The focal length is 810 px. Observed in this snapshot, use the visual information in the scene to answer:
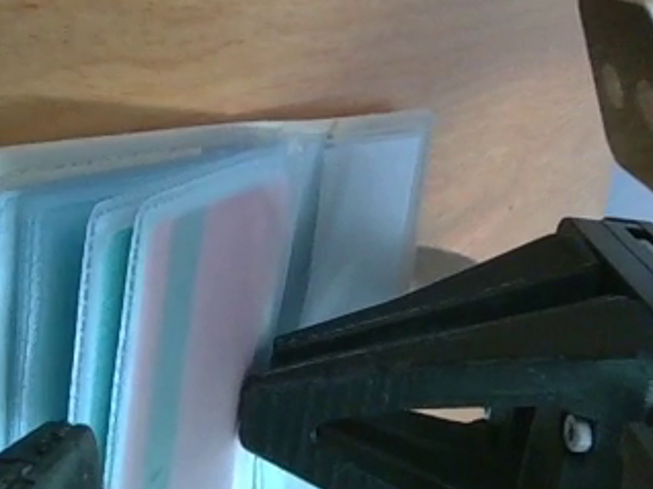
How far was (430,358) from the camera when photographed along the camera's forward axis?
0.493ft

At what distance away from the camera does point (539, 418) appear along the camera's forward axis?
16.1cm

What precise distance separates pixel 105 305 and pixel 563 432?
0.087 meters

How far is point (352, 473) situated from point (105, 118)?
0.084 meters

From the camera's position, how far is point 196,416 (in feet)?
0.471

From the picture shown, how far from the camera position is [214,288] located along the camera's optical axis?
13.9 cm

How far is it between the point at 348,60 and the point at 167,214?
7.8 cm

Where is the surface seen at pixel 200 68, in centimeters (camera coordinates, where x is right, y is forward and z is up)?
(-2.1, 13.6, 3.0)

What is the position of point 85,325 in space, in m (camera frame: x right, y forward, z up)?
(-0.032, 0.110, -0.011)

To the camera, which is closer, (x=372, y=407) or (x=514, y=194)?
(x=372, y=407)

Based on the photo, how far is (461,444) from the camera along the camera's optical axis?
180 mm

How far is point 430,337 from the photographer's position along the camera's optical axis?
156mm

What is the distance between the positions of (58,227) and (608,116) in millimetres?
121

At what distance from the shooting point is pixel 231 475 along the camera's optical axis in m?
0.162

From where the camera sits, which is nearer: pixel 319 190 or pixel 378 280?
pixel 319 190

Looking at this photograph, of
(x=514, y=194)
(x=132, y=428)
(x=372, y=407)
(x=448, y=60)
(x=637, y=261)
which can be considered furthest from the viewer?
(x=514, y=194)

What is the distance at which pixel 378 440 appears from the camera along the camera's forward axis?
16.9 centimetres

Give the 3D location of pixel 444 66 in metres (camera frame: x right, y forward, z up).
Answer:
(0.036, 0.239, 0.054)

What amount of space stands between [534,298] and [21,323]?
0.106m

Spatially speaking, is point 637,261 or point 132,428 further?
point 637,261

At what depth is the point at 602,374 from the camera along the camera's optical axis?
0.139 m

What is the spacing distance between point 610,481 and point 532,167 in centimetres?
30.7

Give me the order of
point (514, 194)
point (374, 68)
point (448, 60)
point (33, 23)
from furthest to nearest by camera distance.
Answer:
point (514, 194)
point (448, 60)
point (374, 68)
point (33, 23)
